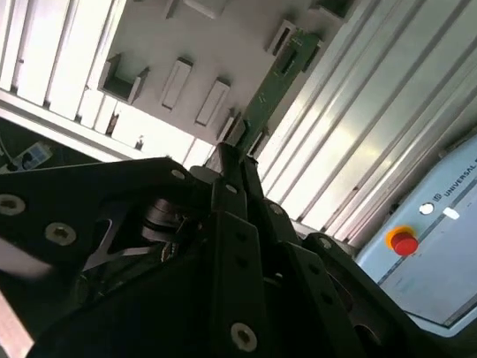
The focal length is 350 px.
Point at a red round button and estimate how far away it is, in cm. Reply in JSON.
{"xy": [404, 243], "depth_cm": 42.6}
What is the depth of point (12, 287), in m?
0.07
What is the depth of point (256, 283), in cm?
7.9
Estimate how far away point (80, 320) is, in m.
0.06
